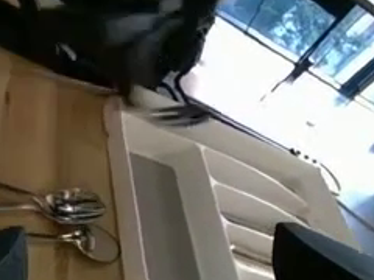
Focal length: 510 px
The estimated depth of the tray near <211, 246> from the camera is 55.5 cm.
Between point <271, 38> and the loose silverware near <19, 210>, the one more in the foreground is the loose silverware near <19, 210>.
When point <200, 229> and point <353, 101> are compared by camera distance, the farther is point <353, 101>.
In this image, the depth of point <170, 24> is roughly 37.9 cm.
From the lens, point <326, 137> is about 360.1 cm away.
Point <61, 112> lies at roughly 58.8 cm from the camera.
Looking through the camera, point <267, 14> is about 391.9 cm away.
